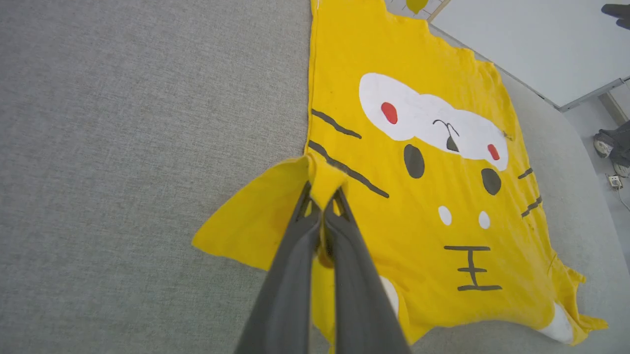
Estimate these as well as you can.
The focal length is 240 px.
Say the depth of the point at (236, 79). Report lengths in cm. 19.0 cm
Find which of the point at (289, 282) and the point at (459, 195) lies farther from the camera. the point at (459, 195)
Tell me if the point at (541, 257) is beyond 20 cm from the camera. yes
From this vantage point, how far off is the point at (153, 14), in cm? 18.2 cm
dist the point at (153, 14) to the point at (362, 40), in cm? 19.8 cm
